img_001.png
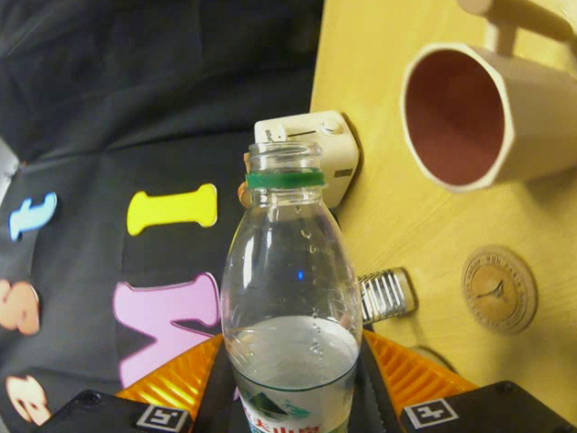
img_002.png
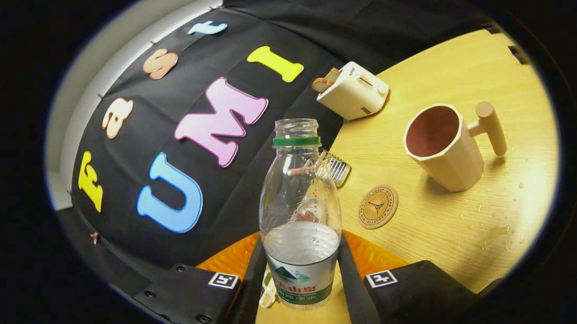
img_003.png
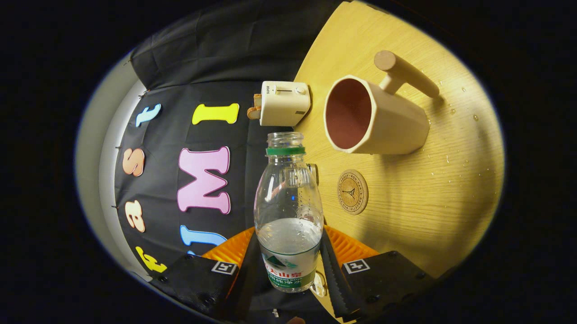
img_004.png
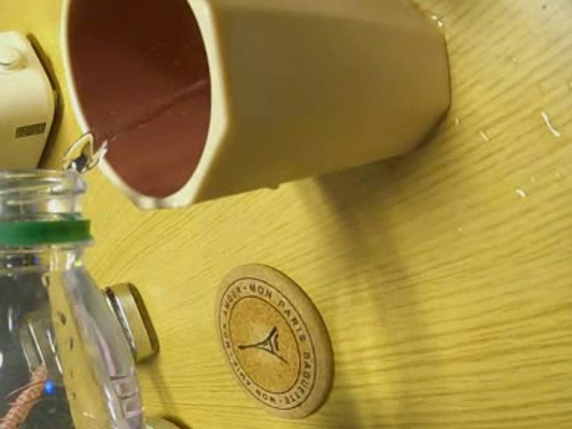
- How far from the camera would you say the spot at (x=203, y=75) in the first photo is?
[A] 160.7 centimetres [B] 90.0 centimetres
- B
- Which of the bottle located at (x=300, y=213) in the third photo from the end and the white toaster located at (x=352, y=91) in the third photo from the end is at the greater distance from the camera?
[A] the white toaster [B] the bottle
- A
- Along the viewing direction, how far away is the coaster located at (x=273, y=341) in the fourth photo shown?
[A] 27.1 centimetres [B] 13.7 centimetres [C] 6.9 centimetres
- A
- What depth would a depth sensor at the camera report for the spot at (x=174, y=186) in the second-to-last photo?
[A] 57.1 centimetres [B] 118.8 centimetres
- A
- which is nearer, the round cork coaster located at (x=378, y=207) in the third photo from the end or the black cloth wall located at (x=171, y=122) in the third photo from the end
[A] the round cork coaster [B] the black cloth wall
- A
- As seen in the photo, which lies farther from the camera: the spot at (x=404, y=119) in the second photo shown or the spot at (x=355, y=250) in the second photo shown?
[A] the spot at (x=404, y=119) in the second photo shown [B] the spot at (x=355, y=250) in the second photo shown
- A
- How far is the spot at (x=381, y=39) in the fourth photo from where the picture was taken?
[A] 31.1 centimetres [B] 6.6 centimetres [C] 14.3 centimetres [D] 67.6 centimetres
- C
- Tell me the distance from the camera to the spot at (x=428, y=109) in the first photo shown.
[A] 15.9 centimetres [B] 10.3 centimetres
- A
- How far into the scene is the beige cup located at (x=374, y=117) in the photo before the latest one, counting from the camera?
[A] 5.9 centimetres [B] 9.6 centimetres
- B
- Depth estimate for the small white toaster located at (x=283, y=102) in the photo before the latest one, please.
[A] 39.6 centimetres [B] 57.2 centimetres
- A
